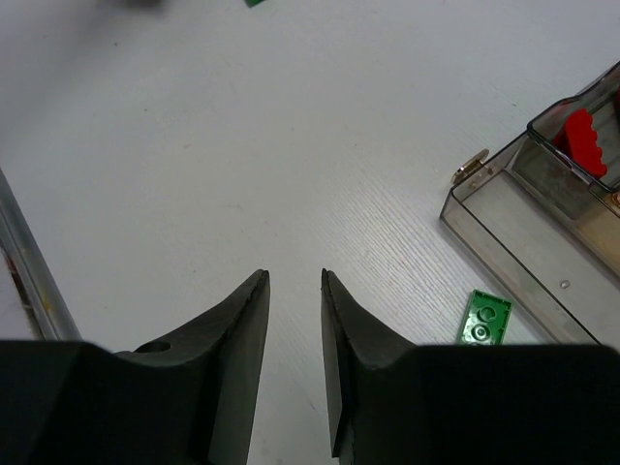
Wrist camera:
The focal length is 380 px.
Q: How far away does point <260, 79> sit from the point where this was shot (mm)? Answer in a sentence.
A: Point <260, 79> lies at roughly 432 mm from the camera.
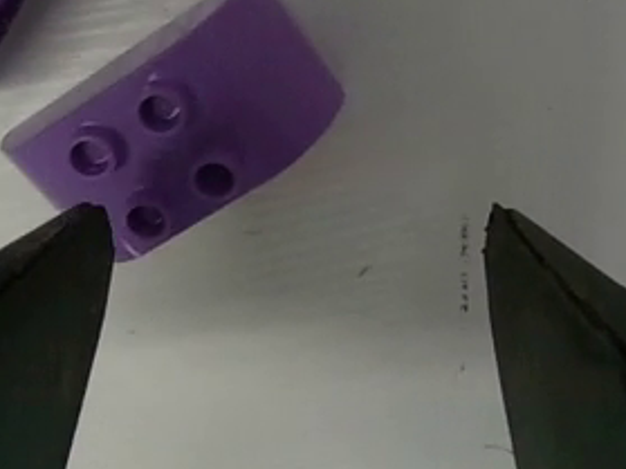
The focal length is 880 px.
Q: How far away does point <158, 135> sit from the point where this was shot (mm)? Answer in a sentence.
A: Point <158, 135> lies at roughly 156 mm from the camera.
